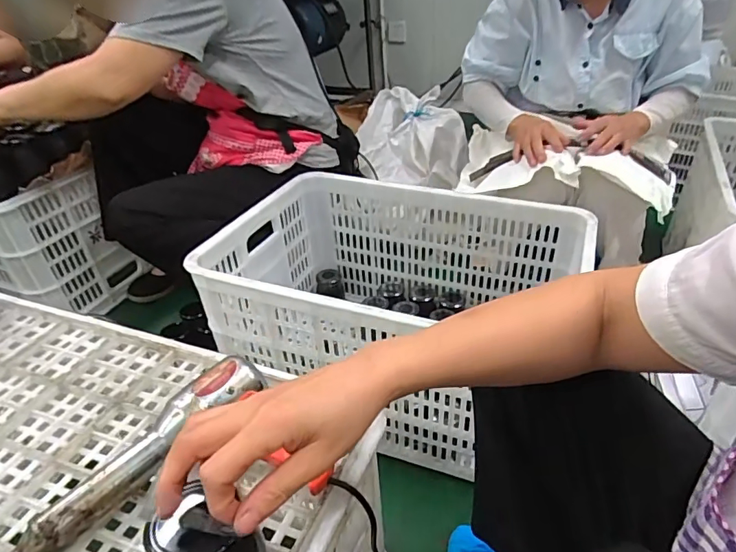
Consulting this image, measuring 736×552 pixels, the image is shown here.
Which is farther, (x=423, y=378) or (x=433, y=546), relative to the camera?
(x=433, y=546)

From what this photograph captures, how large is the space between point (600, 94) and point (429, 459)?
2.784 ft

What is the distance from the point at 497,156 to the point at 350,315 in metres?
0.603

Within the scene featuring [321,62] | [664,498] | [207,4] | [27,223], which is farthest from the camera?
[321,62]

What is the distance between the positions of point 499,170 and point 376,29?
6.268 ft

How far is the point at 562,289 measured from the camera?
36.8 centimetres

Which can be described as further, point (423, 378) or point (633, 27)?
point (633, 27)

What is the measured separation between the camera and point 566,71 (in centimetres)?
108.4

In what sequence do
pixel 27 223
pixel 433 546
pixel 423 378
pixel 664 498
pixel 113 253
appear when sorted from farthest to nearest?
pixel 113 253
pixel 27 223
pixel 433 546
pixel 664 498
pixel 423 378

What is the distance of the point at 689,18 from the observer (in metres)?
1.000

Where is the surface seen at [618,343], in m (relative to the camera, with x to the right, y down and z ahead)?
(0.192, 0.052, 0.356)

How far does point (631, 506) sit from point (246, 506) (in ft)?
1.268

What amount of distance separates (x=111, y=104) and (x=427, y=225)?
24.94 inches

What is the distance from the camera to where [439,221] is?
102.7 centimetres

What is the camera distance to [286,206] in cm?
103.1

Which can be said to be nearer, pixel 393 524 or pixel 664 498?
pixel 664 498

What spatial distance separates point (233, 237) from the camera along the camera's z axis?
897 millimetres

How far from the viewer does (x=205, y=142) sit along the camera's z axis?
3.800 feet

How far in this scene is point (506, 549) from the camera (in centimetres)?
51.9

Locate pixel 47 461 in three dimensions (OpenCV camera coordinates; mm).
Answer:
(-289, 169, 449)

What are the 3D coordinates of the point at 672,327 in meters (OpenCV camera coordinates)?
(0.202, 0.034, 0.306)

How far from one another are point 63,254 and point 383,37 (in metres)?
2.108

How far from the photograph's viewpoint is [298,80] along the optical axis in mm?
1101
